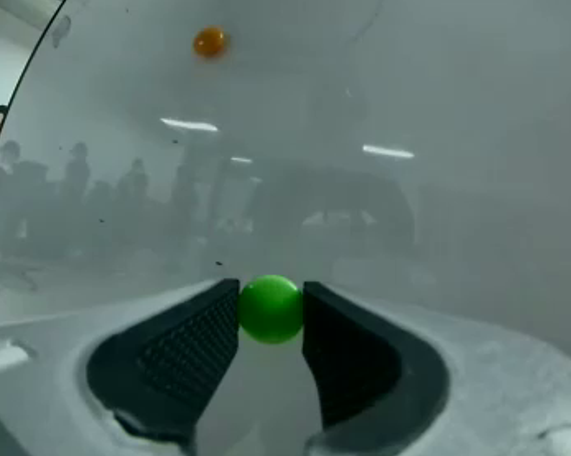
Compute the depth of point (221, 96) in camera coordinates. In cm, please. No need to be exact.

It's about 15 cm away.

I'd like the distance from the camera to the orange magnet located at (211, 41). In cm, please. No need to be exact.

It's roughly 15 cm from the lens.

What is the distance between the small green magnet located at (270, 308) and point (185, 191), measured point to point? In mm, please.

That's roughly 98 mm.

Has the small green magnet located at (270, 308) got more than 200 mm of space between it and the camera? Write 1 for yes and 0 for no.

0

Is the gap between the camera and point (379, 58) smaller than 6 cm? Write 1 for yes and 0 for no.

0

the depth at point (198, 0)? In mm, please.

Roughly 169 mm.

